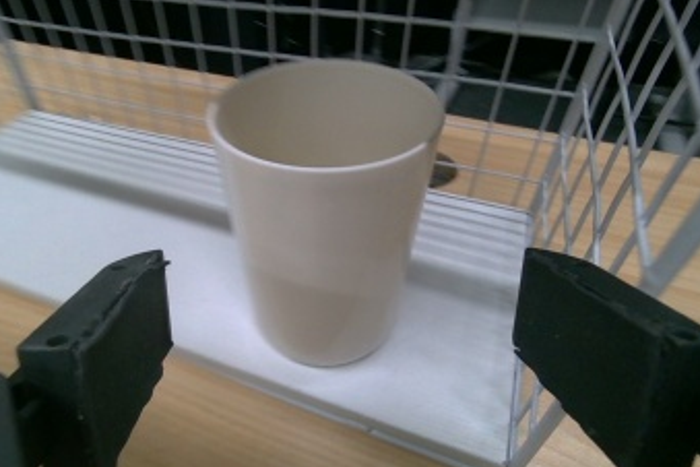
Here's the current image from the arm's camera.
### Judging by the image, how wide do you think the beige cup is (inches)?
2.5 in or so.

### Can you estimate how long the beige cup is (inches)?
4.5 in or so.

